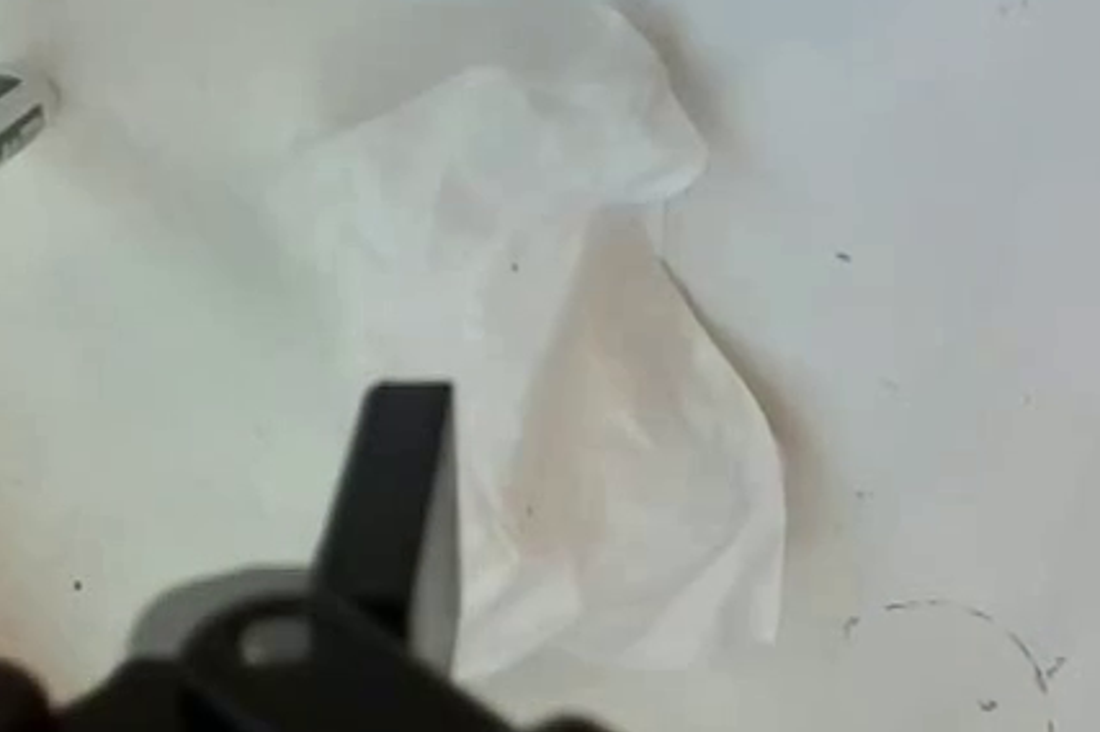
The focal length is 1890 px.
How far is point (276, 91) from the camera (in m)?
0.443
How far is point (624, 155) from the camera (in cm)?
43.3
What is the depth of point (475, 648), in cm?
43.3
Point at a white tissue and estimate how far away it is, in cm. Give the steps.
Position in the image: (472, 204)
Endpoints: (451, 79), (680, 665)
Size in the image = √((680 - 451)² + (665 - 79)²) = 629 px
Physical size ≈ 15.2 cm
Depth = focal length × physical size / size in the image = 1890 × 15.2 / 629 = 45.7 cm
